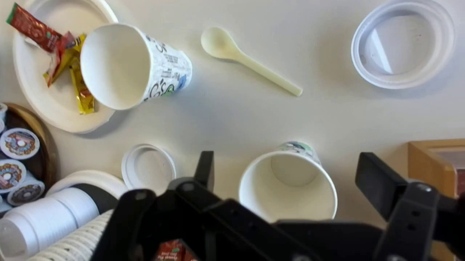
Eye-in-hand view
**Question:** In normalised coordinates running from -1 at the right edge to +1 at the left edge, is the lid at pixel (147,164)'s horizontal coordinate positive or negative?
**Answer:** positive

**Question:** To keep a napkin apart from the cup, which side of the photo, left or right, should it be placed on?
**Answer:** right

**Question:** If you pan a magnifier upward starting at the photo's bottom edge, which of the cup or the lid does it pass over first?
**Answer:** the lid

